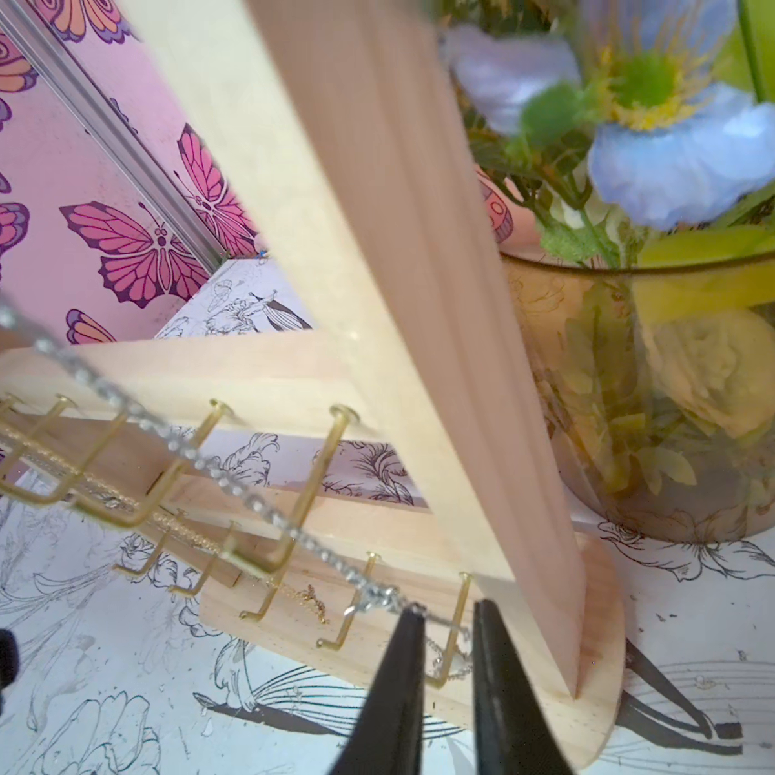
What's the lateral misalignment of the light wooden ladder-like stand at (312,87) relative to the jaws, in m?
That's 0.012 metres to the left.
